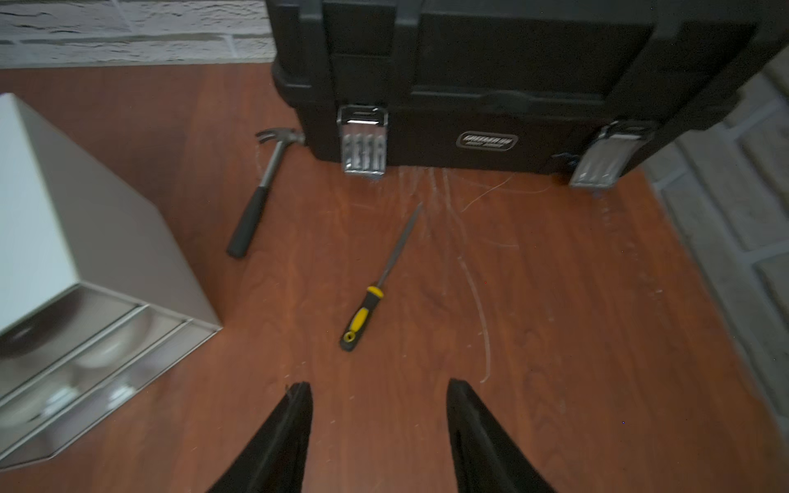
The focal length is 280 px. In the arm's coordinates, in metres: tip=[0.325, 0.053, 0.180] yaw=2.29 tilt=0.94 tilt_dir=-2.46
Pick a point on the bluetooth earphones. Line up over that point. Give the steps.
Bluetooth earphones: pixel (109, 347)
Where the gripper would land: (372, 397)
Gap right in the image: about -0.180 m
Gap up in the image: about 0.026 m
Image right, in the arm's axes = (cos(yaw), sin(yaw)) = (cos(2.29), sin(2.29)) = (-0.659, 0.752)
Image up, in the arm's axes = (-sin(yaw), cos(yaw)) = (-0.752, -0.659)
Move = gap right * image right + gap up * image up = -0.180 * (-0.659, 0.752) + 0.026 * (-0.752, -0.659) = (0.099, -0.152) m
New position = tip + move = (0.325, 0.053) + (0.099, -0.152) = (0.424, -0.099) m
Length of the move = sqrt(0.099^2 + (-0.152)^2) = 0.181 m
Lined up to begin with (within 0.02 m)? 0.181 >= 0.02, so no
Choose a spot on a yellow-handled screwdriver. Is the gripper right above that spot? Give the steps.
Yellow-handled screwdriver: pixel (375, 290)
Where the gripper would land: (372, 397)
Gap right in the image: about 0.000 m
Gap up in the image: about 0.088 m
Image right, in the arm's axes = (cos(yaw), sin(yaw)) = (cos(2.29), sin(2.29)) = (-0.659, 0.752)
Image up, in the arm's axes = (-sin(yaw), cos(yaw)) = (-0.752, -0.659)
Move = gap right * image right + gap up * image up = 0.000 * (-0.659, 0.752) + 0.088 * (-0.752, -0.659) = (-0.066, -0.058) m
New position = tip + move = (0.325, 0.053) + (-0.066, -0.058) = (0.259, -0.005) m
Length of the move = sqrt((-0.066)^2 + (-0.058)^2) = 0.088 m
Lined up (within 0.02 m)? 0.088 >= 0.02, so no
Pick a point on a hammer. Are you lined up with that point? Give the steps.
Hammer: pixel (264, 192)
Where the gripper would land: (372, 397)
Gap right in the image: about -0.131 m
Gap up in the image: about 0.197 m
Image right, in the arm's axes = (cos(yaw), sin(yaw)) = (cos(2.29), sin(2.29)) = (-0.659, 0.752)
Image up, in the arm's axes = (-sin(yaw), cos(yaw)) = (-0.752, -0.659)
Move = gap right * image right + gap up * image up = -0.131 * (-0.659, 0.752) + 0.197 * (-0.752, -0.659) = (-0.062, -0.228) m
New position = tip + move = (0.325, 0.053) + (-0.062, -0.228) = (0.263, -0.175) m
Length of the move = sqrt((-0.062)^2 + (-0.228)^2) = 0.236 m
Lined up (within 0.02 m)? 0.236 >= 0.02, so no
